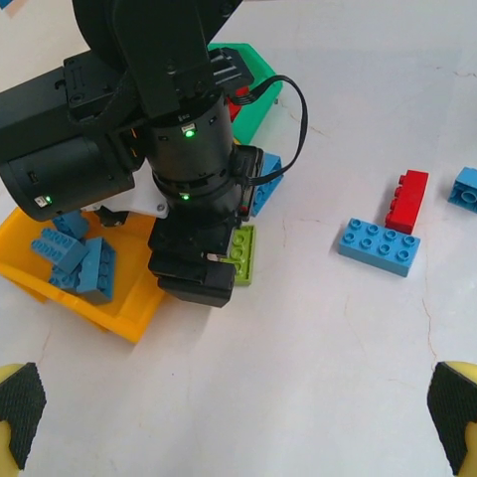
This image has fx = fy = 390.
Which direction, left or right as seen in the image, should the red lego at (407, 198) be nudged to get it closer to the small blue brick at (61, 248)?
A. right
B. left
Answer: B
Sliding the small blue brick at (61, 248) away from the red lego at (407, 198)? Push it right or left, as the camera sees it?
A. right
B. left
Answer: B
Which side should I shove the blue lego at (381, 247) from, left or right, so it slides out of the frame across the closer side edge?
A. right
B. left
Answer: B
